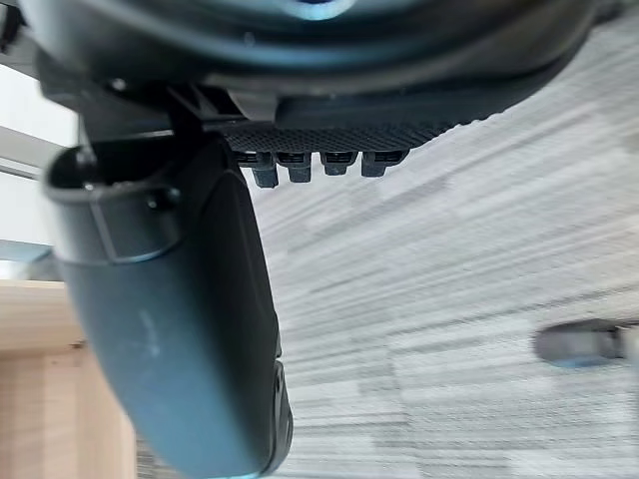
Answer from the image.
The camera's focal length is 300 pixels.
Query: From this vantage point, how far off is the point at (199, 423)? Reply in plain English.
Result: Somewhere near 6.3cm.
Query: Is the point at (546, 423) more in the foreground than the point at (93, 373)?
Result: yes
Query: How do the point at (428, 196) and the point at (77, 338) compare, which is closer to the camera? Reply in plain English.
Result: Looks like the point at (428, 196).
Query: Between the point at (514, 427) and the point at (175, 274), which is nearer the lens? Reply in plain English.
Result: The point at (175, 274) is the nearer one.
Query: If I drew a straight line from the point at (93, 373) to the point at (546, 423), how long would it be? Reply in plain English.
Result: They're about 129.5cm apart.
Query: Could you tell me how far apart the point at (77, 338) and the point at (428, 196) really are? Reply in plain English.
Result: I get 116.6cm.
